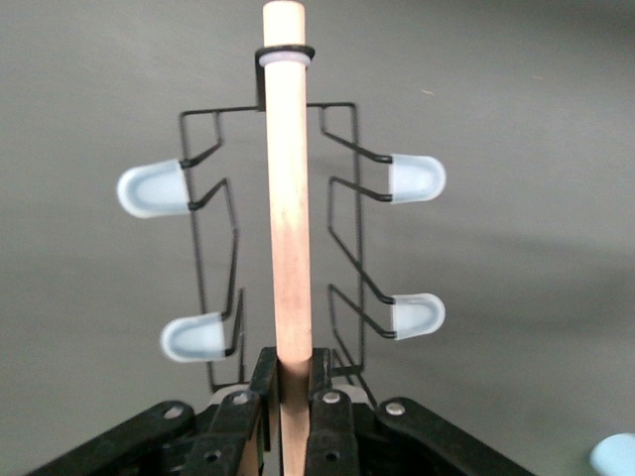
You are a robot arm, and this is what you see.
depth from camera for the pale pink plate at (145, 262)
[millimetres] There isn't a pale pink plate in this view.
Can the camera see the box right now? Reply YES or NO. NO.
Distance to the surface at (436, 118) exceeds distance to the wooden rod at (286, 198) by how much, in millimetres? 322 mm.
